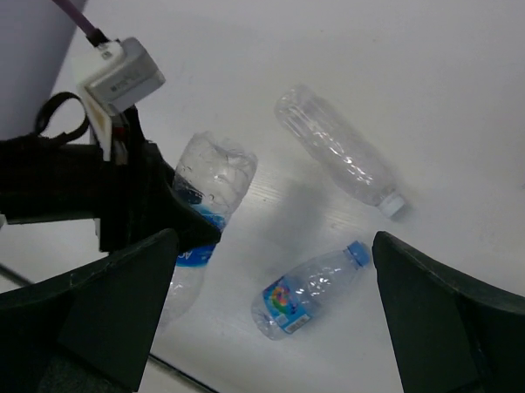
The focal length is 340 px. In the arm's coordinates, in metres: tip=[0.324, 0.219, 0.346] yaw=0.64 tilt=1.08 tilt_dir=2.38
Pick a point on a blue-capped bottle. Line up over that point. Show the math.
Blue-capped bottle: at (301, 294)
Going straight down, the gripper lands at: (355, 250)
Error right in the picture ≈ -0.064 m
Error up in the picture ≈ -0.054 m
Picture right, in the arm's axes = (cos(yaw), sin(yaw)) = (cos(0.64), sin(0.64)) = (0.802, 0.597)
Picture up, in the arm's axes = (-sin(yaw), cos(yaw)) = (-0.597, 0.802)
Move = error right × picture right + error up × picture up = -0.064 × (0.802, 0.597) + (-0.054) × (-0.597, 0.802) = (-0.019, -0.082) m
Target = tip + move = (0.324, 0.219) + (-0.019, -0.082) = (0.305, 0.137) m
Distance to move = √((-0.019)² + (-0.082)²) = 0.084 m
Lined up to begin with (within 0.02 m)? 0.084 ≥ 0.02, so no
